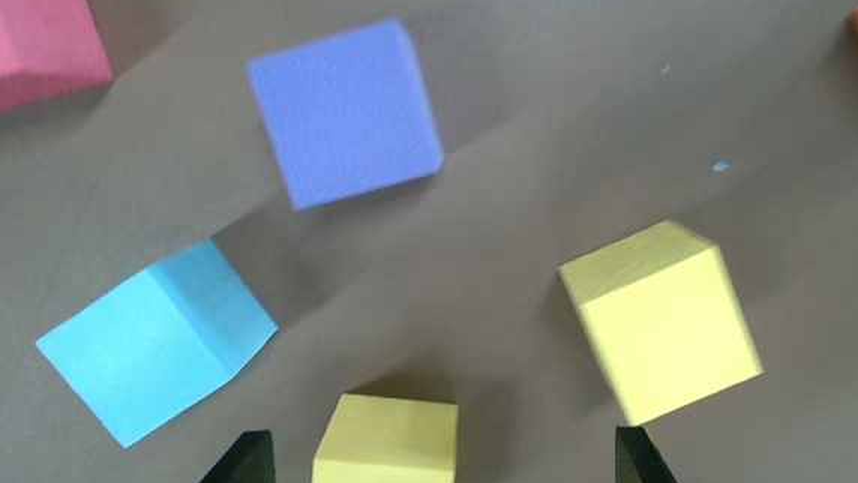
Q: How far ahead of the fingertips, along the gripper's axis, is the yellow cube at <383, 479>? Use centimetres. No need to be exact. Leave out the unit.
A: 8
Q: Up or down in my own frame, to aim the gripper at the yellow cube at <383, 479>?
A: down
